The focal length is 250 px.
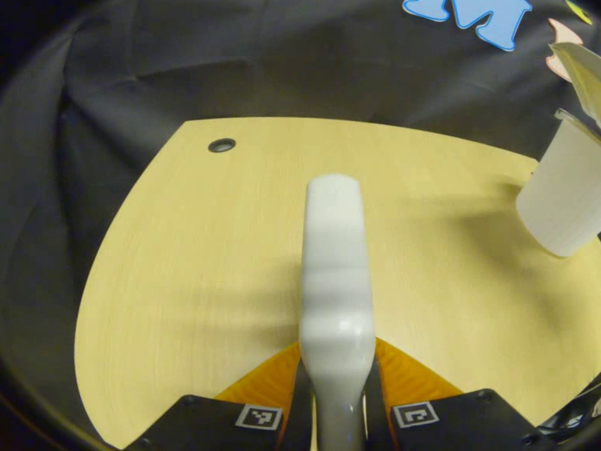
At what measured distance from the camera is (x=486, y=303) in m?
0.218

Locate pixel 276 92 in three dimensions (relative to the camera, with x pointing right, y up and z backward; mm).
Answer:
(-66, 347, -501)

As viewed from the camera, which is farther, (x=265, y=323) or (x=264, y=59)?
(x=264, y=59)

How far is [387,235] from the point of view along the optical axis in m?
0.291

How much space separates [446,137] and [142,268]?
2.230ft

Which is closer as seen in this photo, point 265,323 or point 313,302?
point 313,302

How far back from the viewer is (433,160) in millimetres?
423

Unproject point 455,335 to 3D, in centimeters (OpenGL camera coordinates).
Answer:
(15.6, -13.1, -19.7)

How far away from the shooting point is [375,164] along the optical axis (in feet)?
1.302

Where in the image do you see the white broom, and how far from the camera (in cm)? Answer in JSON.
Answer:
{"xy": [336, 270], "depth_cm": 11.4}

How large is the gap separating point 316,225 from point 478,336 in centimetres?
23.2

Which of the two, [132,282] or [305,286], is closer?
[305,286]

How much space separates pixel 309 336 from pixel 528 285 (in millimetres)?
338

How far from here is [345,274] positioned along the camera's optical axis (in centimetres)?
11.2

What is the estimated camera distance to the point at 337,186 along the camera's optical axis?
0.483 ft

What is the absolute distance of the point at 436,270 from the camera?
10.04 inches

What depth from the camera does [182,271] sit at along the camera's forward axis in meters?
0.251

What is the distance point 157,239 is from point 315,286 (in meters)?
0.254
